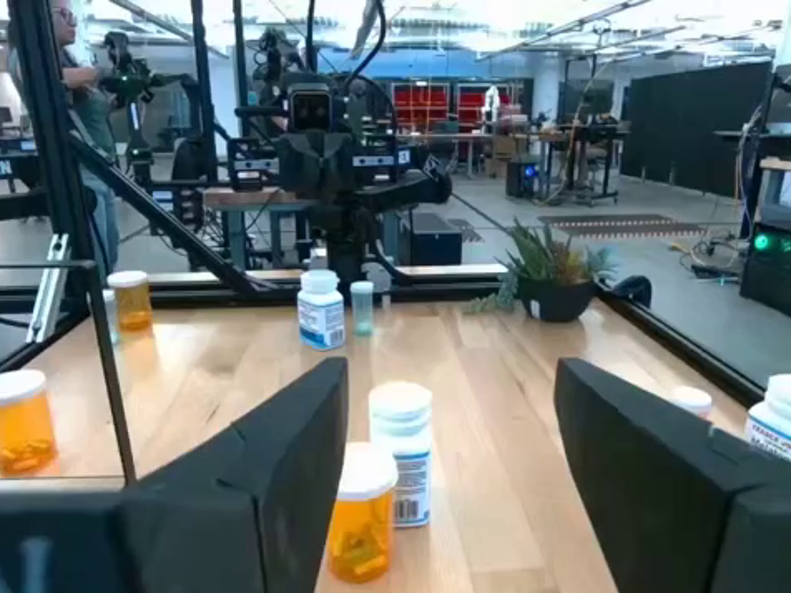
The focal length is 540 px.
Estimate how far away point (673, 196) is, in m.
5.33
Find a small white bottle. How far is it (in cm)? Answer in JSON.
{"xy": [399, 399], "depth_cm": 33.8}
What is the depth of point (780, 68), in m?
3.79
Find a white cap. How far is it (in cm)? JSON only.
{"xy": [366, 480], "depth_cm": 28.8}
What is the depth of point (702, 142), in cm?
475.8
